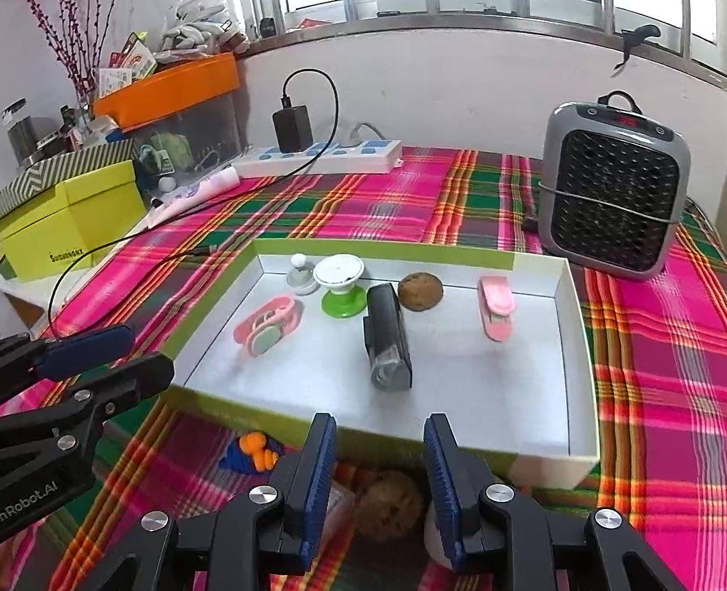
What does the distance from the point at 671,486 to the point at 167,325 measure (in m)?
0.371

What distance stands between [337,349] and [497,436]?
0.111 metres

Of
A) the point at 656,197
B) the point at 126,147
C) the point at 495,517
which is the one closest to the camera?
the point at 495,517

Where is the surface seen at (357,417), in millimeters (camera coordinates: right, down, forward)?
(-3, 65, 188)

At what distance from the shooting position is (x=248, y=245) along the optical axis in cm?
28.1

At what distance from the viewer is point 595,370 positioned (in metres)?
0.188

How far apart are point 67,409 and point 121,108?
0.622 meters

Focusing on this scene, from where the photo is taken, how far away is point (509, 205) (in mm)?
358

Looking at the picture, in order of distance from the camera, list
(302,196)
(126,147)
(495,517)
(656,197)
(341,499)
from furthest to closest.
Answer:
(126,147), (302,196), (656,197), (341,499), (495,517)

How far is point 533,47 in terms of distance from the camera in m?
0.416

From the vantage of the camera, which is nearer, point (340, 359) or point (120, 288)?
point (340, 359)

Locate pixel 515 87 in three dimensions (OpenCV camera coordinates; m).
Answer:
(0.230, -0.332, 0.468)

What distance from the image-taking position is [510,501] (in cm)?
6.9

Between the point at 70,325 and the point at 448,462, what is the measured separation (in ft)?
1.344

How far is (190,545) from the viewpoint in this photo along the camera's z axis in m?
0.060

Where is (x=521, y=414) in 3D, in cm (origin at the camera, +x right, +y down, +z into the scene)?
(8.4, 6.2, 17.4)

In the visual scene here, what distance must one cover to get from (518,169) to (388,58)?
0.287 meters

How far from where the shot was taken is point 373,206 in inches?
14.65

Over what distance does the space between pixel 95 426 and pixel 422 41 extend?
2.025 ft

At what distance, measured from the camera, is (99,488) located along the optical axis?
16.3 centimetres

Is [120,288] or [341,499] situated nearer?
[341,499]

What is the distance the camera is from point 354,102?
0.579 m

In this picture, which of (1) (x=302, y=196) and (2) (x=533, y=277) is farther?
(1) (x=302, y=196)
